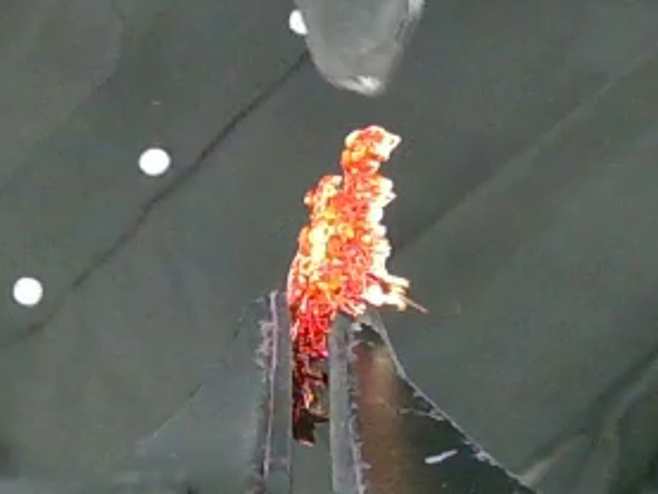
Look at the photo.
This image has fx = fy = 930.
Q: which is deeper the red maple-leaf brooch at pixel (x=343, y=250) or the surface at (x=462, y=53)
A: the surface at (x=462, y=53)
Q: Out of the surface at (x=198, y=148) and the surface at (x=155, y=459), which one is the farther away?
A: the surface at (x=198, y=148)
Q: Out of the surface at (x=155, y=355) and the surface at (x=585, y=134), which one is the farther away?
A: the surface at (x=155, y=355)
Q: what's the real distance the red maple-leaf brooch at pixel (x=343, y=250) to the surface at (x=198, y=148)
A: 26.7 centimeters
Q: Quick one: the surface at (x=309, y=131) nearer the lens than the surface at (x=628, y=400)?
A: nope
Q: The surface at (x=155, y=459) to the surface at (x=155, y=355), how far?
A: 29.9 centimeters
